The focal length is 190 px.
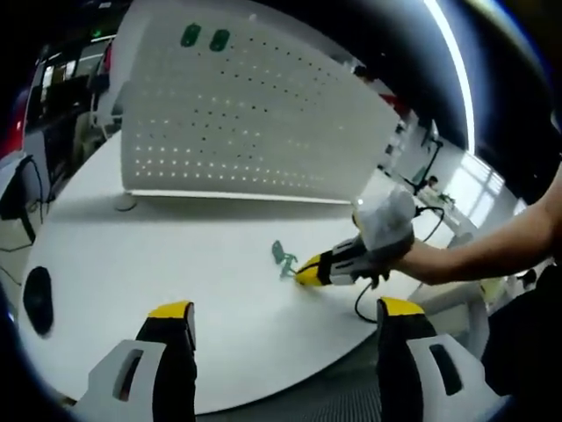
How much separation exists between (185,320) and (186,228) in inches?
9.92

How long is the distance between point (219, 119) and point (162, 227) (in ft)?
0.71

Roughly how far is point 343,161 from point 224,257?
1.343 ft

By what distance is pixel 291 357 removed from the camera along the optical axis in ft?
0.59

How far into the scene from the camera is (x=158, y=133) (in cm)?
25.4

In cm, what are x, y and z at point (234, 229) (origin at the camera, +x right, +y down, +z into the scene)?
(-9.1, 2.6, 33.9)

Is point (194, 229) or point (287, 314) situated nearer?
point (287, 314)

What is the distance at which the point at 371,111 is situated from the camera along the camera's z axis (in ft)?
1.37

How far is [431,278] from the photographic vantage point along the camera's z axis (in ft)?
0.60

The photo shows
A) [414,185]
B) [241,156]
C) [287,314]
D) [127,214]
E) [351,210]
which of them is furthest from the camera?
[414,185]

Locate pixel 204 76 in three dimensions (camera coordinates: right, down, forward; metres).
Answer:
(-0.134, -0.233, 0.228)

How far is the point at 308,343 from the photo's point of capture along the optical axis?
0.20m

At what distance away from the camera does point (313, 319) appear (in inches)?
9.31

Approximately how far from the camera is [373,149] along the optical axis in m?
0.53

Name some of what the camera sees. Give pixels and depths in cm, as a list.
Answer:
- white perforated mounting plate (246, 114): 31.1 cm
- white table (131, 264): 19.2 cm

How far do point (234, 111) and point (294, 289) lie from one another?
324mm

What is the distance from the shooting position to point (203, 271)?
0.24 meters

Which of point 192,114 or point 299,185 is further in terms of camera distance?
point 299,185
